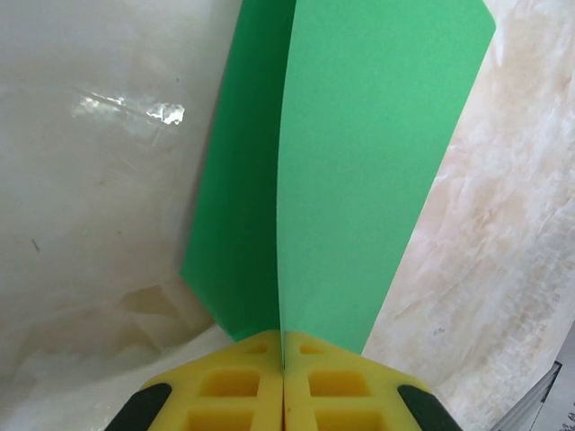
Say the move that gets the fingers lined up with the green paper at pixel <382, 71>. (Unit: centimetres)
2.7 cm right, then 6.6 cm up
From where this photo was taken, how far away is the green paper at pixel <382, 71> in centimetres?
approx. 10.0 cm
